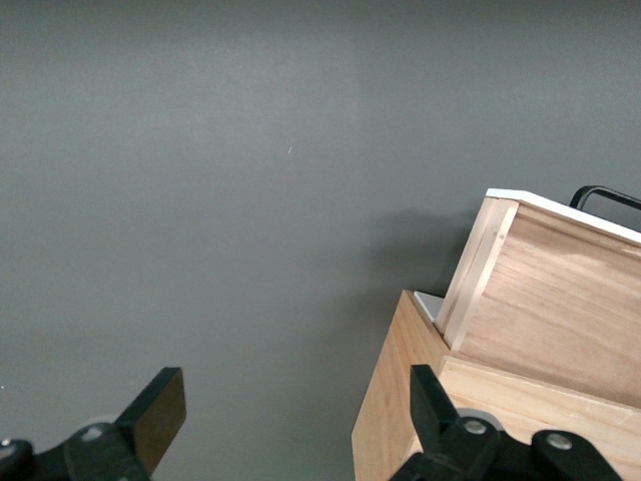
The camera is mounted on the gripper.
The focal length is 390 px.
Query: How far off is pixel (382, 314) from pixel (611, 335)?
Options: 62 mm | 585 mm | 131 mm | 277 mm
Result: 277 mm
Query: Find the distance between pixel (257, 217) and the camera.
Options: 173 mm | 306 mm | 543 mm | 963 mm
Result: 543 mm
Query: In this picture, how far from the camera is pixel (279, 454)?
Options: 630 mm | 197 mm | 352 mm | 1124 mm
Result: 630 mm
Query: distance camera pixel (611, 335)
Options: 917 mm | 439 mm | 210 mm
Result: 439 mm
Query: Find the depth of pixel (478, 92).
Options: 504 mm | 206 mm | 322 mm
Result: 504 mm
